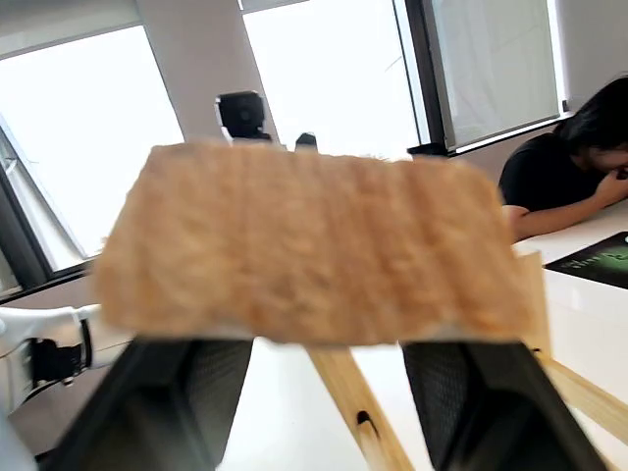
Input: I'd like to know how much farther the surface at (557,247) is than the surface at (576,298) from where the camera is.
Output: ~213 mm
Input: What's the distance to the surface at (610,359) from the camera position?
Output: ~408 mm
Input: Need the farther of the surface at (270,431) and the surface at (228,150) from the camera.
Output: the surface at (270,431)
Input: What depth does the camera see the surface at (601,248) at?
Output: ~696 mm
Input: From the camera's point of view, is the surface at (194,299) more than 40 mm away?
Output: yes
